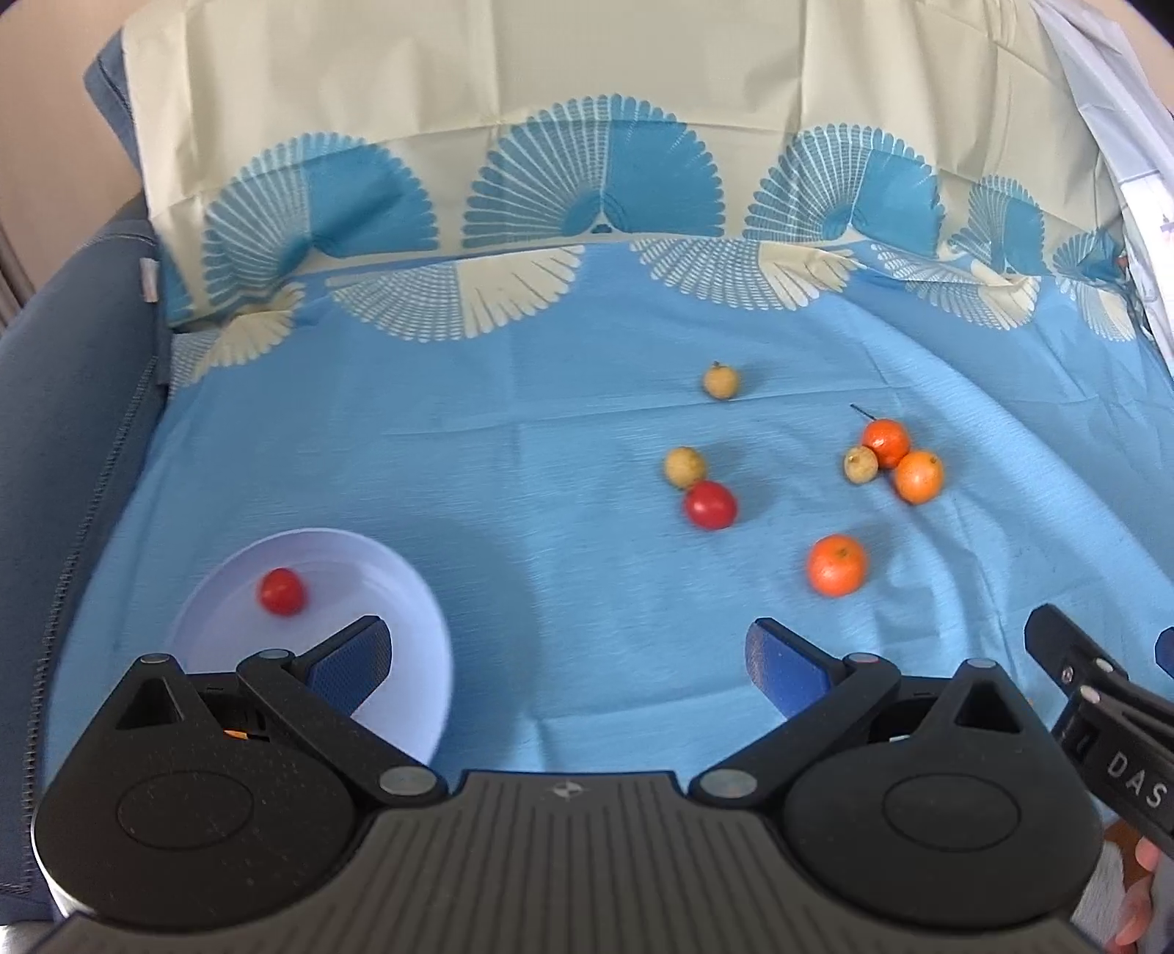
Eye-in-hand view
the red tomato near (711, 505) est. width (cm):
3.3
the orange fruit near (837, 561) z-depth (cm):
29.3
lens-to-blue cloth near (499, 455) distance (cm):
38.2
